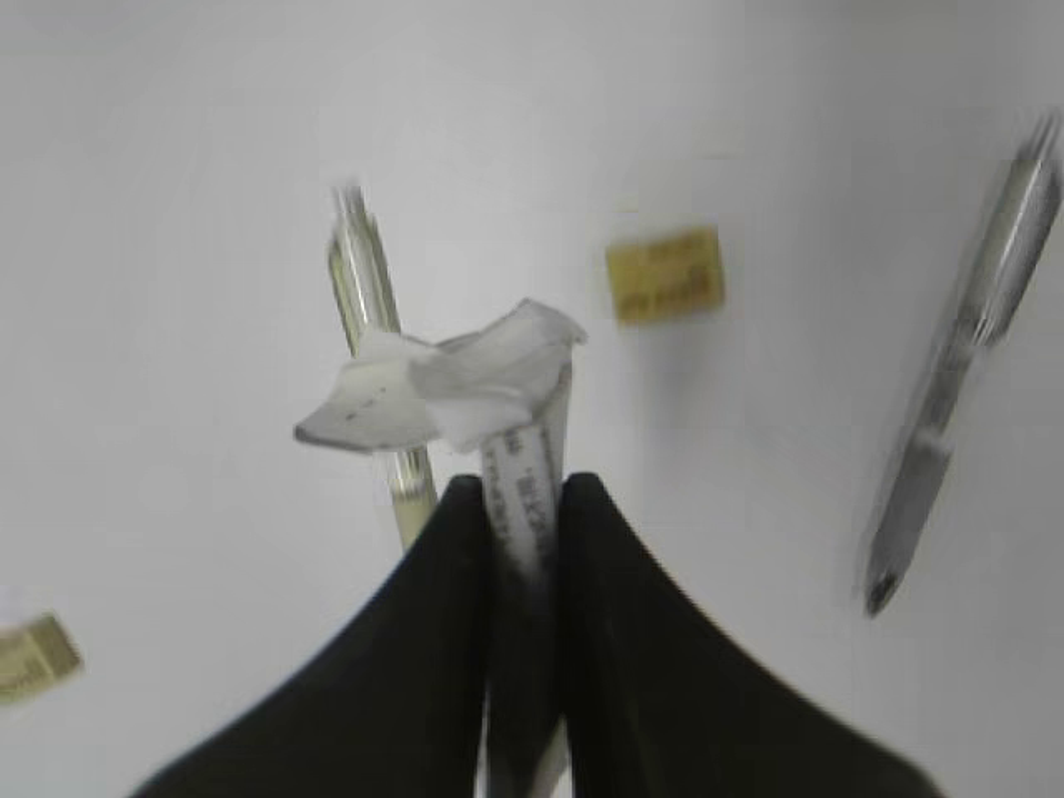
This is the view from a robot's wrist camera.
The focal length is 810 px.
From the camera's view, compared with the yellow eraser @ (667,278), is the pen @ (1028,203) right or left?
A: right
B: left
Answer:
A
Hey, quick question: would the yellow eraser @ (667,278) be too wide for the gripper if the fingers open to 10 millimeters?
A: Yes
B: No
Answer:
A
